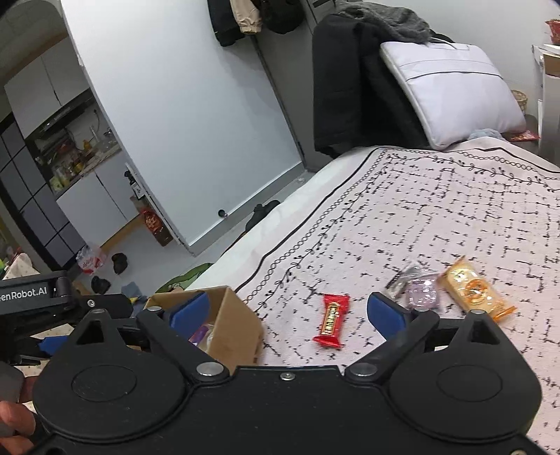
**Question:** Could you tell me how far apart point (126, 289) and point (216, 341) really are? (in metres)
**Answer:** My estimate is 1.520 m.

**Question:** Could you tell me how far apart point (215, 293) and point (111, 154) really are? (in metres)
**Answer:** My estimate is 2.303 m.

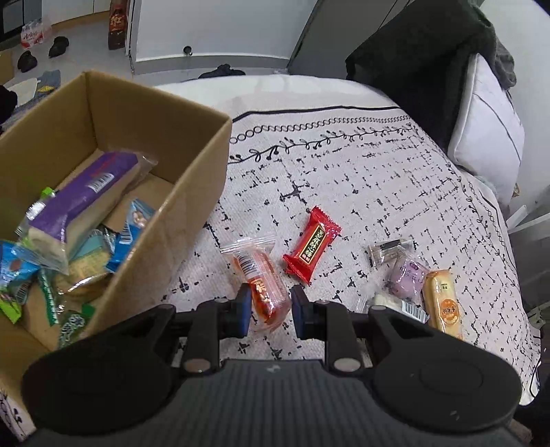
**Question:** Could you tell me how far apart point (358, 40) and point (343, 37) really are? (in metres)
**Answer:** My estimate is 0.094 m.

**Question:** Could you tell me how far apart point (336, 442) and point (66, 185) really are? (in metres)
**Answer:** My estimate is 0.219 m.

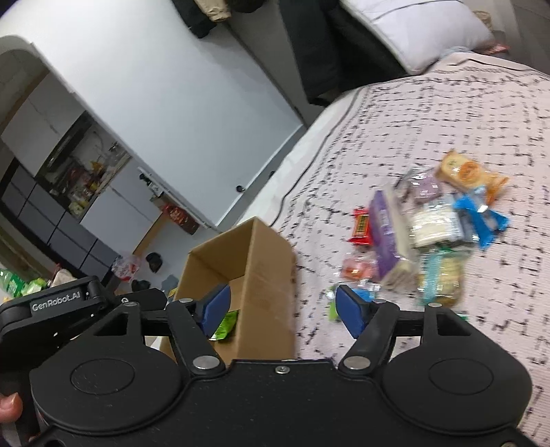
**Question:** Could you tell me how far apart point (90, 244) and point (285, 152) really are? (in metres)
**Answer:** My estimate is 2.456 m.

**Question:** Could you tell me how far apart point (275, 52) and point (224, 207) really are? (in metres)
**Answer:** My estimate is 0.972 m.

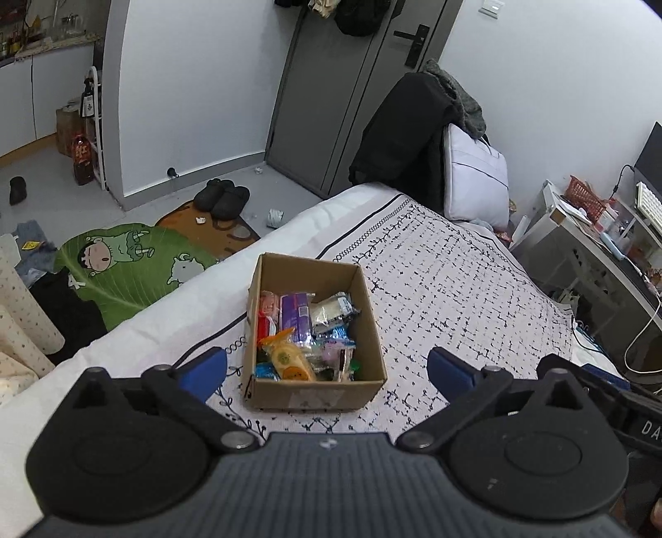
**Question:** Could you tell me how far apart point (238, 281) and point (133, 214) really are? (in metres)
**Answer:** My estimate is 1.001 m.

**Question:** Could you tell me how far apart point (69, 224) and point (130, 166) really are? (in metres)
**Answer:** My estimate is 0.392 m.

